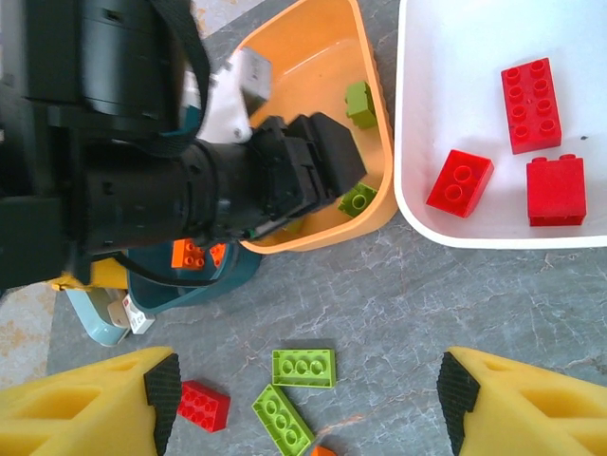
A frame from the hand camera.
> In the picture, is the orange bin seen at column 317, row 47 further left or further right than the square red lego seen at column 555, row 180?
left
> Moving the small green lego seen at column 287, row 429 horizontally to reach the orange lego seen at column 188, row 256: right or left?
left
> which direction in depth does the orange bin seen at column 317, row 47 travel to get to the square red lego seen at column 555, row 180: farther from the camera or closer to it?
closer
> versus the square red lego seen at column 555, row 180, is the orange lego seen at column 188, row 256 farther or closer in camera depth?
farther
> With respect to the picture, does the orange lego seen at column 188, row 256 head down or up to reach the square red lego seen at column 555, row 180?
up
